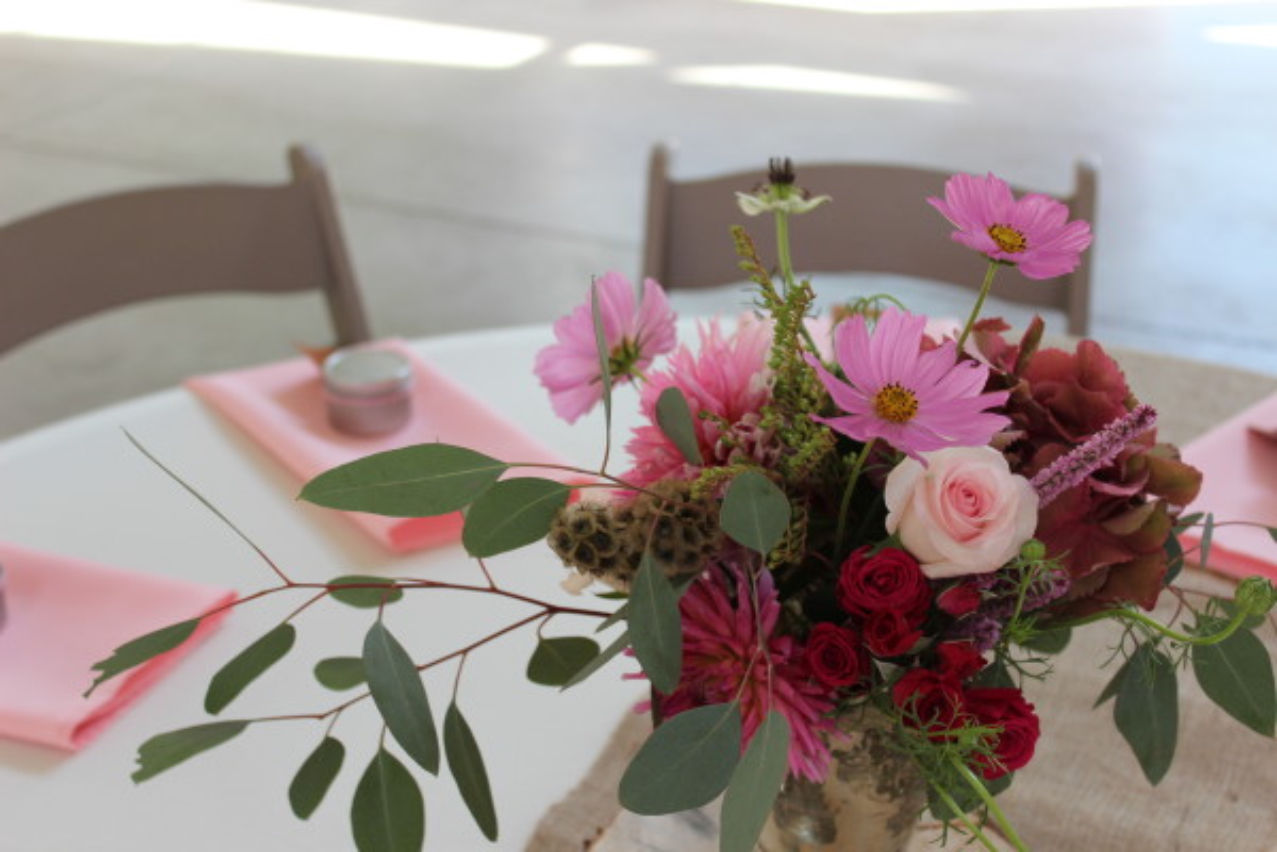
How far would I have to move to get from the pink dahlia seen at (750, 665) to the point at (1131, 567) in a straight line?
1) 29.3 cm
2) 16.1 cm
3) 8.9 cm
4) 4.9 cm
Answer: 2
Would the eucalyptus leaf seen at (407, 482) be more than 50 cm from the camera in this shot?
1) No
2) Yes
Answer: 2
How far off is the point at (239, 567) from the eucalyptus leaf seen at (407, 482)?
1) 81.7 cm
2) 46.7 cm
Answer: 2
